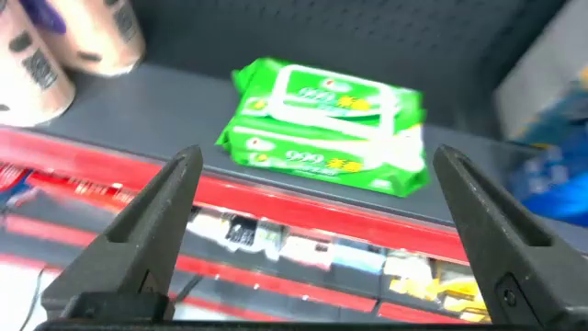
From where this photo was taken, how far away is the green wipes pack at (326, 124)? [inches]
Around 10.8 in.

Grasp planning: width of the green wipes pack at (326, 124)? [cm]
roughly 11.0 cm

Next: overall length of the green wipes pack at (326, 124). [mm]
Around 175 mm, longest side.

